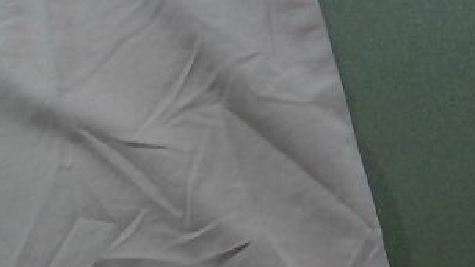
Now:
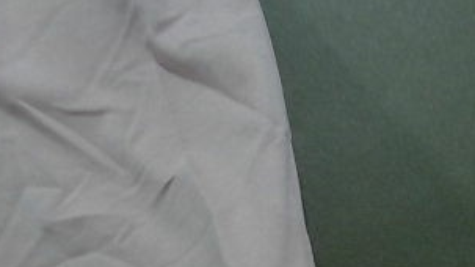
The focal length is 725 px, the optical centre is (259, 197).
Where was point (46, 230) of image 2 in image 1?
[96, 264]
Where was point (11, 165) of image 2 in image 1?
[67, 193]
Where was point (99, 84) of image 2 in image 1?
[160, 118]
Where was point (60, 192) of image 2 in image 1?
[112, 225]
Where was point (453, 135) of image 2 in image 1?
out of view
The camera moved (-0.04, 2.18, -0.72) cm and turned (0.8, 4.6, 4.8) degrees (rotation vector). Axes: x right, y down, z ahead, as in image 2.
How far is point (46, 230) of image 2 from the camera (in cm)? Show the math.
In image 1: (96, 264)
Lens distortion: small
With the camera's turn undone = (96, 264) rotated by (-0.8, -4.6, -4.8) degrees = (40, 292)
Parallax in y = 292 - 230 = 62 px
Pixels from centre = 292 - 197 = 95 px
Depth = (focal length * move down - pixels from centre * move ahead) / parallax = (725 * 2.18 - 95 * (-0.72)) / 62 = (1580.5 - (-68.4)) / 62 = 1648.9 / 62 = 26.6 cm
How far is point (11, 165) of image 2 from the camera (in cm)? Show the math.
In image 1: (67, 193)
Lens distortion: small
With the camera's turn undone = (67, 193) rotated by (-0.8, -4.6, -4.8) degrees = (4, 222)
Parallax in y = 222 - 165 = 57 px
Pixels from centre = 222 - 197 = 25 px
Depth = (focal length * move down - pixels from centre * move ahead) / parallax = (725 * 2.18 - 25 * (-0.72)) / 57 = (1580.5 - (-18)) / 57 = 1598.5 / 57 = 28.0 cm
